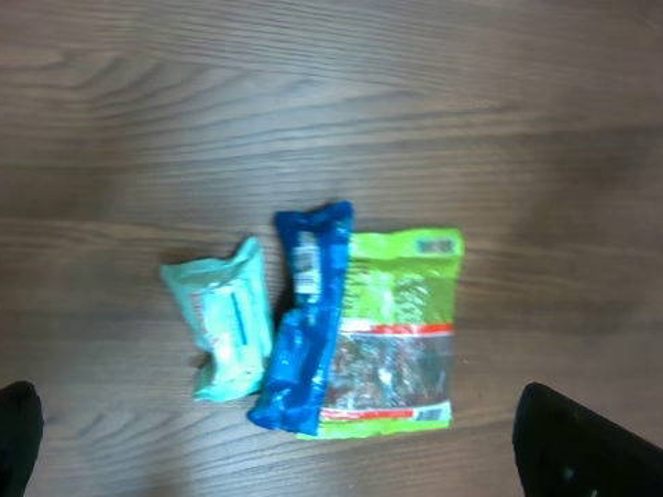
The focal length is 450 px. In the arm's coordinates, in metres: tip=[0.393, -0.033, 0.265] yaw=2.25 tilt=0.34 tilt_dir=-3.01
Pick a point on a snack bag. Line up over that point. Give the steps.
Snack bag: pixel (218, 287)
Going straight down, the gripper lands at: (208, 234)
Gap right in the picture ≈ 0.007 m
Gap up in the picture ≈ -0.035 m
Picture right, in the arm's axes = (cos(yaw), sin(yaw)) = (cos(2.25), sin(2.25)) = (-0.628, 0.778)
Picture up, in the arm's axes = (-sin(yaw), cos(yaw)) = (-0.778, -0.628)
Move = gap right × picture right + gap up × picture up = 0.007 × (-0.628, 0.778) + (-0.035) × (-0.778, -0.628) = (0.023, 0.027) m
Target = tip + move = (0.393, -0.033) + (0.023, 0.027) = (0.416, -0.006) m
Distance to move = √(0.023² + 0.027²) = 0.035 m
Lined up already (within 0.02 m)? 0.035 ≥ 0.02, so no
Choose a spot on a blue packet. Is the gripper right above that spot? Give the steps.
Blue packet: pixel (314, 232)
Going straight down, the gripper lands at: (208, 234)
Gap right in the picture ≈ 0.078 m
Gap up in the picture ≈ 0.005 m
Picture right, in the arm's axes = (cos(yaw), sin(yaw)) = (cos(2.25), sin(2.25)) = (-0.628, 0.778)
Picture up, in the arm's axes = (-sin(yaw), cos(yaw)) = (-0.778, -0.628)
Move = gap right × picture right + gap up × picture up = 0.078 × (-0.628, 0.778) + 0.005 × (-0.778, -0.628) = (-0.053, 0.058) m
Target = tip + move = (0.393, -0.033) + (-0.053, 0.058) = (0.340, 0.025) m
Distance to move = √((-0.053)² + 0.058²) = 0.079 m
Lined up (within 0.02 m)? 0.079 ≥ 0.02, so no
